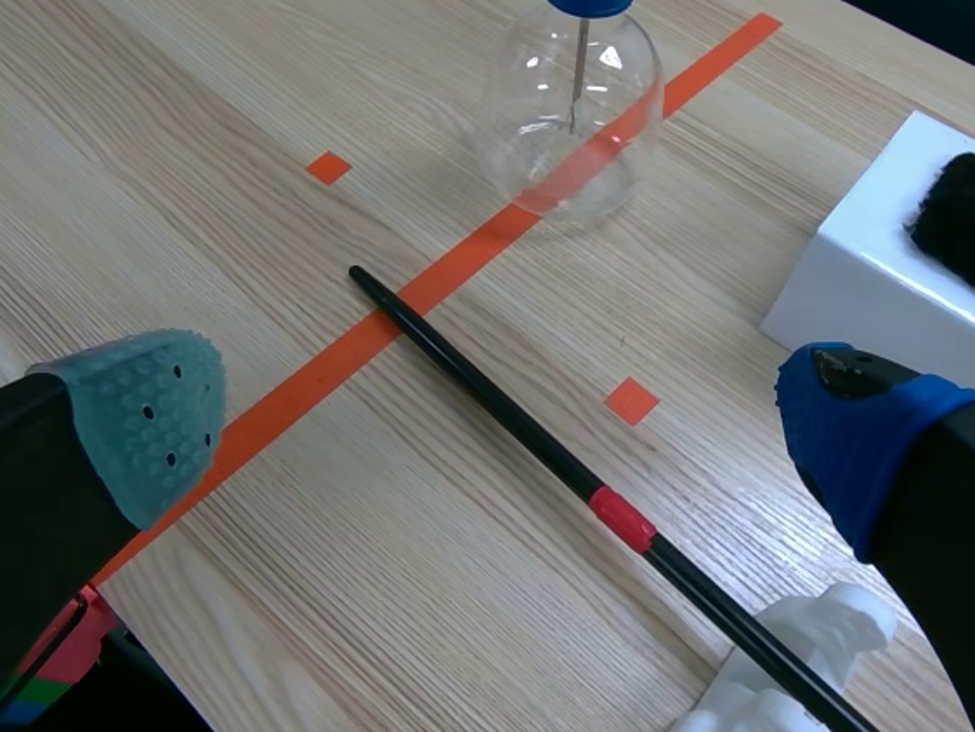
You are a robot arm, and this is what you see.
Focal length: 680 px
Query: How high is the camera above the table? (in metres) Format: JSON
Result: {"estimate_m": 0.283}
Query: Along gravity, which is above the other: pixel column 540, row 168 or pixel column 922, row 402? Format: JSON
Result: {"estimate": "pixel column 922, row 402"}
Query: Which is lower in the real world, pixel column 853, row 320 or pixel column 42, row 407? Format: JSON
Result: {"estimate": "pixel column 853, row 320"}
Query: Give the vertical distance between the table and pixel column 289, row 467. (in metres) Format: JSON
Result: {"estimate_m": 0.000}
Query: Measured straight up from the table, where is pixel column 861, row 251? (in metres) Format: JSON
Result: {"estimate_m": 0.076}
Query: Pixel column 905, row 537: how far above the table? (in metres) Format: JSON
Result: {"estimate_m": 0.201}
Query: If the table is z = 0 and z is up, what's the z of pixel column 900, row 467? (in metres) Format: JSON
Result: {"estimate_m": 0.206}
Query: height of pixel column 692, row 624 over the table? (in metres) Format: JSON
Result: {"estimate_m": 0.000}
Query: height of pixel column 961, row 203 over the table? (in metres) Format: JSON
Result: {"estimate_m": 0.081}
